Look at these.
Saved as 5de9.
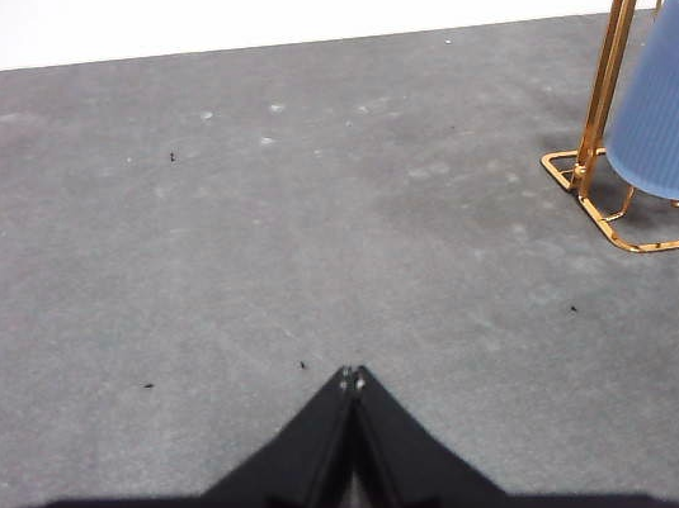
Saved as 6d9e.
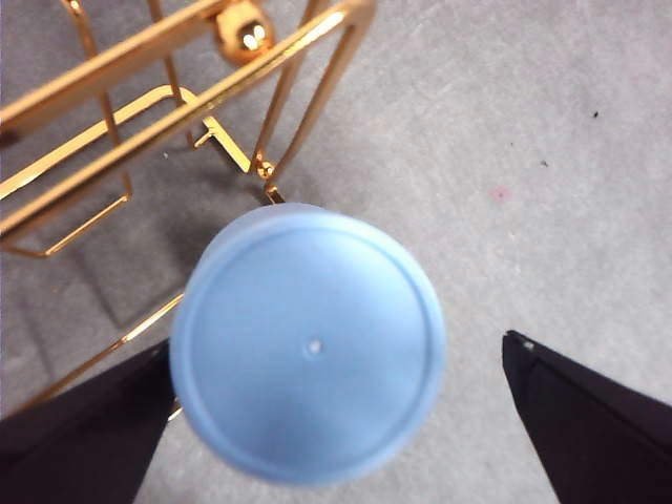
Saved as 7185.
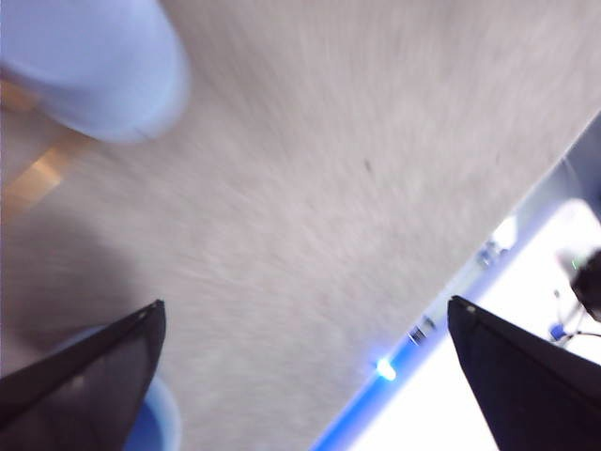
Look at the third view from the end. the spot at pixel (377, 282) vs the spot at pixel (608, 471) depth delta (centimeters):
10.1
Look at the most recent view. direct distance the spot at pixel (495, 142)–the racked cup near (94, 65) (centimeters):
33.5
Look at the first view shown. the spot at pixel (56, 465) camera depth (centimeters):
24.1
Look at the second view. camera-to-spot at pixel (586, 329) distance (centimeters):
29.3
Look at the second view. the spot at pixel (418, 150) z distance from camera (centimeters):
27.8
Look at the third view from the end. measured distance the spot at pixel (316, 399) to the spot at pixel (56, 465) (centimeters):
18.3
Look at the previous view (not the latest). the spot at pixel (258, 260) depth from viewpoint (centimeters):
9.3
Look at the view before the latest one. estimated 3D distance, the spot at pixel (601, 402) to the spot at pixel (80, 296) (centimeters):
21.8
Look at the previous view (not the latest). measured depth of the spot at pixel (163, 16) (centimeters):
24.1
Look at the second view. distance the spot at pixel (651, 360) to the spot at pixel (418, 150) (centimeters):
20.0
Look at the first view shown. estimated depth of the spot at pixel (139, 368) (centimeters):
28.2
